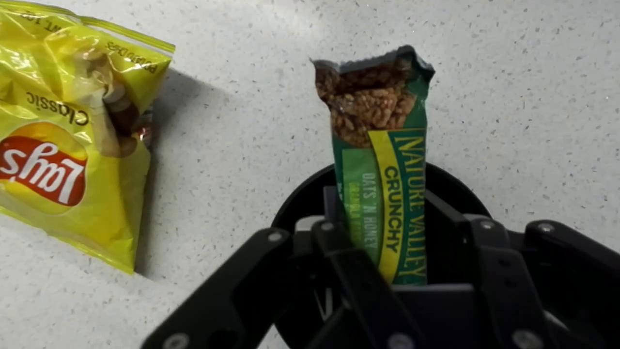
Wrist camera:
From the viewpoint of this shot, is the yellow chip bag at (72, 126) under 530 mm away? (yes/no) yes
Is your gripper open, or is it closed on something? Closed on a packet.
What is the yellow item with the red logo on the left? It is a bag of Lay's Classic potato chips.
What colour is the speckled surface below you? The surface is white with small dark specks.
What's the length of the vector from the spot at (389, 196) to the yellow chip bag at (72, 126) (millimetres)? 192 mm
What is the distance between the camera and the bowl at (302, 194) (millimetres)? 179 mm
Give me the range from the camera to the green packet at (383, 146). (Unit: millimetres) 142 mm
